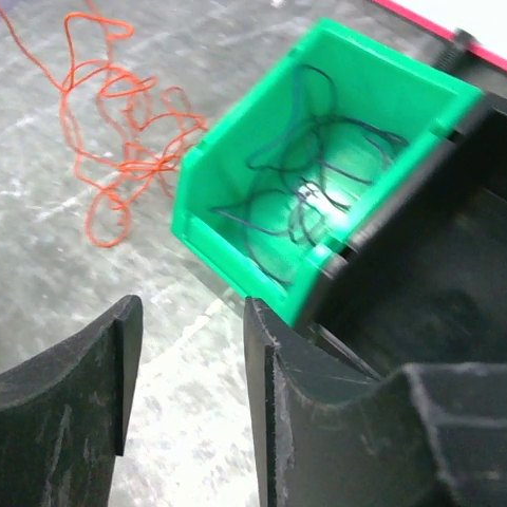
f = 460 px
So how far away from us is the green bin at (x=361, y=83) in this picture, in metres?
0.320 m

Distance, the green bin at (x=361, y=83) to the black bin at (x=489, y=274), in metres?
0.154 m

